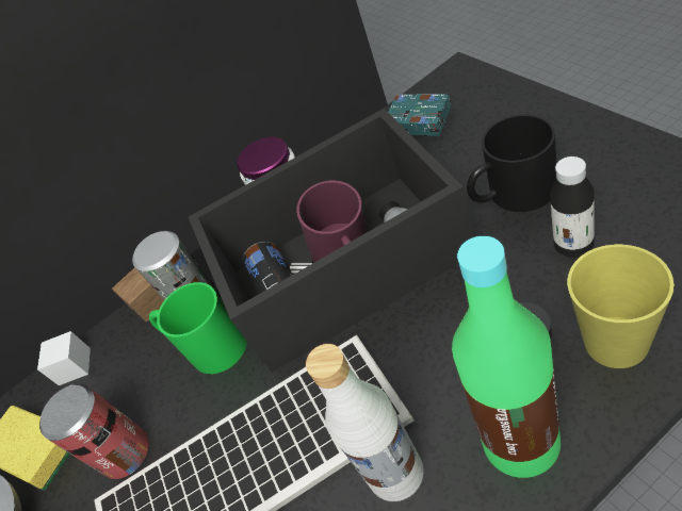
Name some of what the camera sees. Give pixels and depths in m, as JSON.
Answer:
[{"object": "bottle", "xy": [572, 209], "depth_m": 0.681}, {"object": "box", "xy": [421, 112], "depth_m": 0.963}, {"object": "can", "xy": [94, 431], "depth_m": 0.669}, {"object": "keyboard", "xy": [252, 451], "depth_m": 0.689}]

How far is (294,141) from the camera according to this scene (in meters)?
1.356

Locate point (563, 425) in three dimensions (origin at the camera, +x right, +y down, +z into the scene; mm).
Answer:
(222, 170, 622)

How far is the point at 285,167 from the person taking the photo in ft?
2.704

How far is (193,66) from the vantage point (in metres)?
1.136

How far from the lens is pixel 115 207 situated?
1.183 meters

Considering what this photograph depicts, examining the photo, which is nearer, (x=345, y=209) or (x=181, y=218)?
(x=345, y=209)

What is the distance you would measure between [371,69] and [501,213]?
26.85 inches

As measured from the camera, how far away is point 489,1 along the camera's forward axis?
8.658ft

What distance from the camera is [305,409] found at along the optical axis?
70.3cm

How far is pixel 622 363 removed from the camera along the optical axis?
0.630 meters

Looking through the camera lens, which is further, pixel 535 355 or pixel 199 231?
pixel 199 231

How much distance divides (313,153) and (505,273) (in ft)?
1.516

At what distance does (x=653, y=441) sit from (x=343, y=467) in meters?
0.309

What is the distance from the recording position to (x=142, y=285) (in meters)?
0.871

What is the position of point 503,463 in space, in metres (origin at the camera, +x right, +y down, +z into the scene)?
(0.154, 0.198, 0.590)

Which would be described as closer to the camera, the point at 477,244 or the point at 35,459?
the point at 477,244

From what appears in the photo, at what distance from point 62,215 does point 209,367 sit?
20.85 inches
